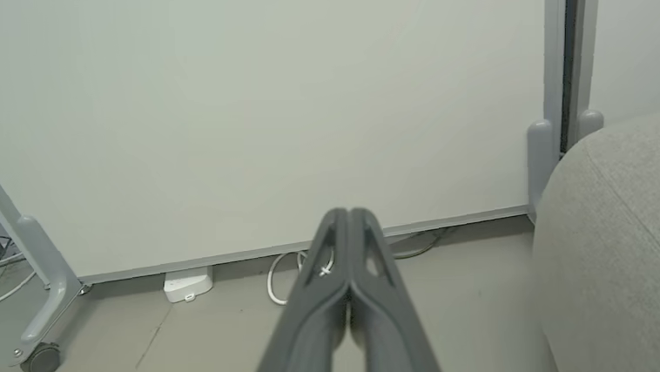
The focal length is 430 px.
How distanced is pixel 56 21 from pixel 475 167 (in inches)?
27.02

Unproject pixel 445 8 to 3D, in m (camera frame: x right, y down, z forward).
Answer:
(0.162, -0.250, 0.595)

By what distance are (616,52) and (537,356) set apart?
18.17 inches

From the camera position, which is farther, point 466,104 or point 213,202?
point 213,202

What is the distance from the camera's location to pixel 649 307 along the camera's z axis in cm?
25.7

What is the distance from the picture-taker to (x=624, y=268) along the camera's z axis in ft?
0.949

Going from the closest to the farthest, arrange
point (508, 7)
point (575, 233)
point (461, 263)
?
point (575, 233) → point (508, 7) → point (461, 263)

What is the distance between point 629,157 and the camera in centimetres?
35.3

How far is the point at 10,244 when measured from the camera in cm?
125.0

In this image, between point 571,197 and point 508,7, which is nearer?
point 571,197

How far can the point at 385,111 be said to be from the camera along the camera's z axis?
2.215ft

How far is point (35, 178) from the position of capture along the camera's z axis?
77.9 centimetres

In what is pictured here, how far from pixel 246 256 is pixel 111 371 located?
308 mm

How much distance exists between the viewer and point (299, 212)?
30.78 inches

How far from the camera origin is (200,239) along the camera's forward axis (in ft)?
2.711

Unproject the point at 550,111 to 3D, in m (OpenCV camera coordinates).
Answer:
(0.351, -0.118, 0.660)

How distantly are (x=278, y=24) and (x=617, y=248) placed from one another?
51.2 centimetres

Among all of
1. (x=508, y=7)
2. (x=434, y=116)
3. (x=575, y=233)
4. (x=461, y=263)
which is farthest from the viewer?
(x=461, y=263)

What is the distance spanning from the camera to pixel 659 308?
24.9 cm

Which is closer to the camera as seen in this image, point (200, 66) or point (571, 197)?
point (571, 197)

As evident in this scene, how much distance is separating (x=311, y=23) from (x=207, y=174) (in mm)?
313

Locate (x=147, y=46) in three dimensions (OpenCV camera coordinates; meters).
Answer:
(-0.271, -0.207, 0.649)

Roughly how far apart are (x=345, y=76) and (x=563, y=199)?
14.60 inches
